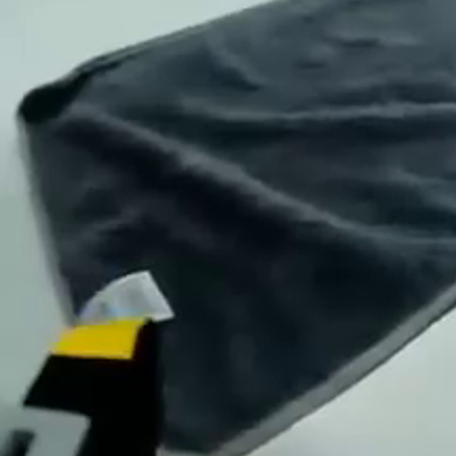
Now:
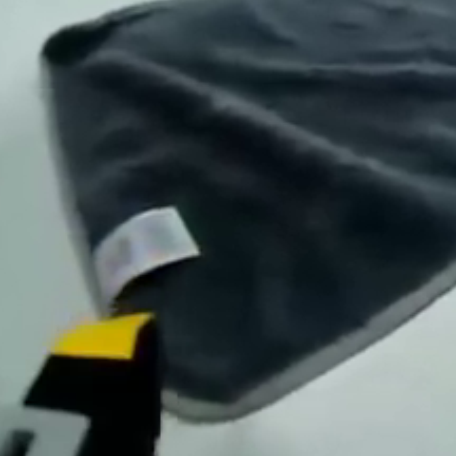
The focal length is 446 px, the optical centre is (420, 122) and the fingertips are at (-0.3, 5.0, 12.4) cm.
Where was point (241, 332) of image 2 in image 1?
[217, 387]
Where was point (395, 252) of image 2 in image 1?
[359, 305]
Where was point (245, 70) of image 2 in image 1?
[211, 122]
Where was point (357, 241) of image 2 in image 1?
[322, 296]
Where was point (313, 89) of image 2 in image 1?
[277, 139]
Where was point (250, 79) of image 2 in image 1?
[215, 131]
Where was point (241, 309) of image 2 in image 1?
[216, 365]
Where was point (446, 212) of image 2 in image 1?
[407, 265]
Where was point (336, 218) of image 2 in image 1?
[301, 274]
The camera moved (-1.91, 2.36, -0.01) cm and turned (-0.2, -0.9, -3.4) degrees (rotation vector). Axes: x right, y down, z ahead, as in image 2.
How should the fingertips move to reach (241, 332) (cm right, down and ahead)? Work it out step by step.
In image 1: (217, 387)
Lens distortion: too large to triangulate
Estimated depth ~ 14.9 cm
Right of the camera ~ -6.9 cm
Down from the camera ~ 8.2 cm
From the fingertips = (right, down, depth) - fingertips = (-6.9, 8.2, 14.9) - (-0.3, 5.0, 12.4) = (-6.6, 3.2, 2.5) cm
Is that point where the fingertips would close? no
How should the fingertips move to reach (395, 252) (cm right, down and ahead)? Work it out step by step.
In image 1: (359, 305)
Lens distortion: too large to triangulate
Estimated depth ~ 18.6 cm
Right of the camera ~ -1.1 cm
Down from the camera ~ 5.6 cm
From the fingertips = (right, down, depth) - fingertips = (-1.1, 5.6, 18.6) - (-0.3, 5.0, 12.4) = (-0.8, 0.6, 6.2) cm
Is that point where the fingertips would close? no
